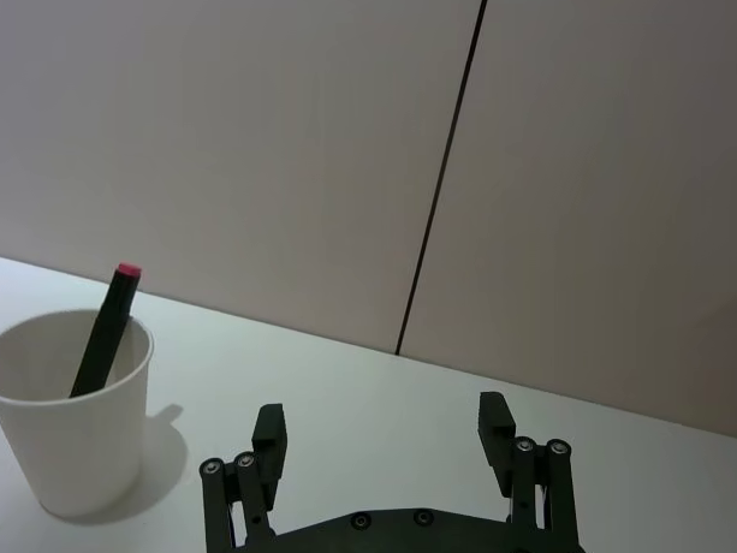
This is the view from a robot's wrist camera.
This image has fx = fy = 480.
measured depth of the spot at (653, 503): 15.8 inches
true distance the spot at (688, 231) to the spot at (315, 265): 12.8 inches
the spot at (639, 307) distance from viewpoint: 16.5 inches
the spot at (688, 231) camera depth: 14.9 inches
